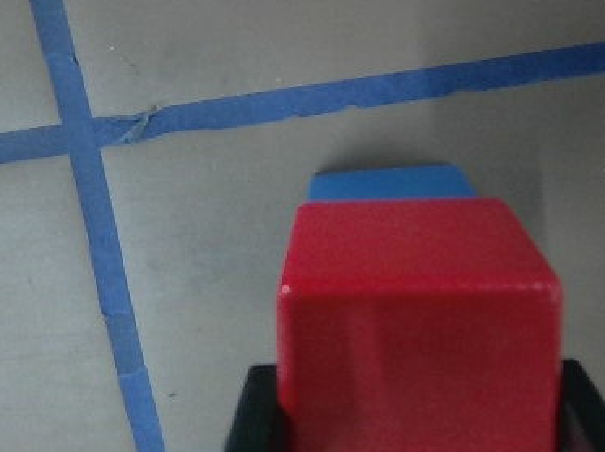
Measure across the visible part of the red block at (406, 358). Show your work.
Real size: about 4.9 cm
Edge pixels: (279, 358), (558, 358)
Apparent size = 558 - 279 = 279 px
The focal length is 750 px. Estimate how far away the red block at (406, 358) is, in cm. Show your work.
Distance from the camera = focal length * real size / apparent size = 750 * 4.9 / 279 = 13.2 cm
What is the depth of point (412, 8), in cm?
23.3
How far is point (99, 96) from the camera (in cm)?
23.6
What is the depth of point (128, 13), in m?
0.231
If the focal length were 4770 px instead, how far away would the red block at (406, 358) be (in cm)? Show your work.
Distance from the camera = focal length * real size / apparent size = 4770 * 4.9 / 279 = 83.8 cm
